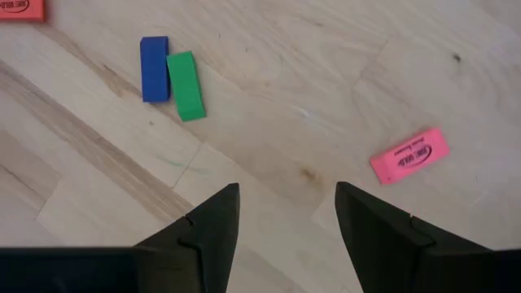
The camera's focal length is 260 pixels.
From the wrist camera's view, if the gripper slides left, is it moving toward or away from the pink eraser @ [426, 147]? Return JSON.

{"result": "away from"}

Would lifting the red eraser @ [31, 15] straight up in the picture leave it on the right side of the image? Return JSON.

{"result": "no"}

Splitting the image with a vertical line between the small green rectangular eraser @ [183, 77] and the red eraser @ [31, 15], is the red eraser @ [31, 15] in the left or right part? Return JSON.

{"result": "left"}

To set a sponge in the opposite half of the image from the pink eraser @ [426, 147], should the robot put it in the right or left half? Return JSON.

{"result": "left"}

Which direction in the camera image, right or left, would you advise sending the gripper so it ends up farther from the blue eraser @ [155, 80]? Return JSON.

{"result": "right"}

Would packing the small green rectangular eraser @ [183, 77] away shrink the tally of items right of the gripper in the camera's view? Return JSON.

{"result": "no"}

